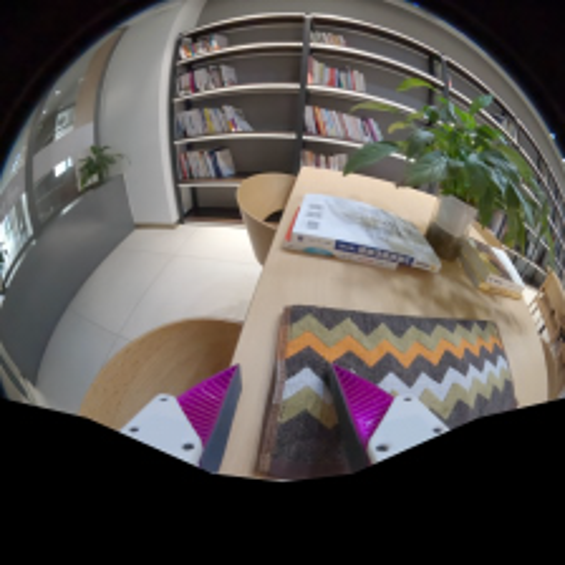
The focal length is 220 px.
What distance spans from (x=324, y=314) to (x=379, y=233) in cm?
19.9

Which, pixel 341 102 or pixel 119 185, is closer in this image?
pixel 341 102

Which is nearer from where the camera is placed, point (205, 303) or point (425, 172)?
point (425, 172)

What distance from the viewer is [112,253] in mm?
1560

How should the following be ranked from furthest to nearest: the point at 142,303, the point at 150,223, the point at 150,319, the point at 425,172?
1. the point at 150,223
2. the point at 142,303
3. the point at 150,319
4. the point at 425,172

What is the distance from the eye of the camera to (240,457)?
0.444ft

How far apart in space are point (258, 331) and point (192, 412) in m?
0.148

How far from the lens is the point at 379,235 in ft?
1.100

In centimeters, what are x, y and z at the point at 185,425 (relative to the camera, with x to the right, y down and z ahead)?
(-4.3, 6.3, 7.5)

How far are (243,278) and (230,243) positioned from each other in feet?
1.423

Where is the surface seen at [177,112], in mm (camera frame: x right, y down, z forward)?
(-898, -1446, 1274)

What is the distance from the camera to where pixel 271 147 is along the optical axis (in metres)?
1.601

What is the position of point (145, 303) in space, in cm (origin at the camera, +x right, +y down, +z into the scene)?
(-85.1, 13.7, 116.5)

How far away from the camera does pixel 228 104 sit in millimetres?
1355

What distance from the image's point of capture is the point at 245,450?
0.142 meters

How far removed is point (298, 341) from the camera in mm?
206

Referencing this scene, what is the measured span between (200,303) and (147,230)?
4.054 ft

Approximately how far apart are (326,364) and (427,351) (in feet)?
0.390

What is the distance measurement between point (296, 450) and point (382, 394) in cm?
8.3

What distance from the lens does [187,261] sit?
148.5 centimetres

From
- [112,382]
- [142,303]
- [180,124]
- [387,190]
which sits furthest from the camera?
[180,124]

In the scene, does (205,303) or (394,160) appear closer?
(205,303)

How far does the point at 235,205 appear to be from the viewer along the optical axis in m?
2.021
